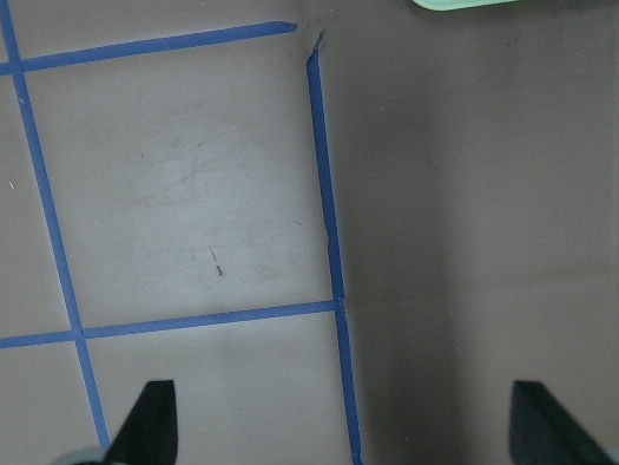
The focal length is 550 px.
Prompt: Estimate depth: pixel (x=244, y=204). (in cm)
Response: The depth is 47 centimeters.

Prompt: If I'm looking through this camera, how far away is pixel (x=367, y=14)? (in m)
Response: About 0.43 meters.

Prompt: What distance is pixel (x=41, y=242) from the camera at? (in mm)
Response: The camera is 481 millimeters from pixel (x=41, y=242).

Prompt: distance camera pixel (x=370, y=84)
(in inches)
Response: The depth is 18 inches.

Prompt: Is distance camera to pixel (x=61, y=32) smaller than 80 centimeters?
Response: Yes.

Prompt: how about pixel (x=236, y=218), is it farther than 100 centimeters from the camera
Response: No.

